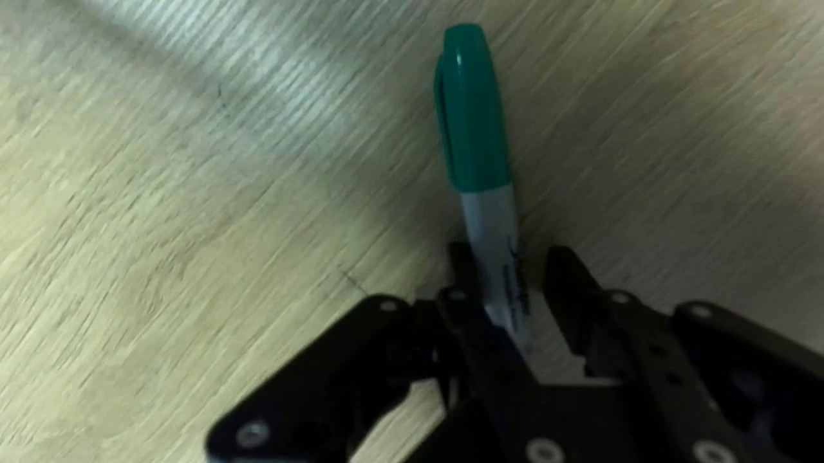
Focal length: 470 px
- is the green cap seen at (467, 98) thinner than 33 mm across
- Yep
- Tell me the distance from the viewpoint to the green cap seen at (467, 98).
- 14.7 cm or so.
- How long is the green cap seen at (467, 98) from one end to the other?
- My estimate is 5.2 cm.
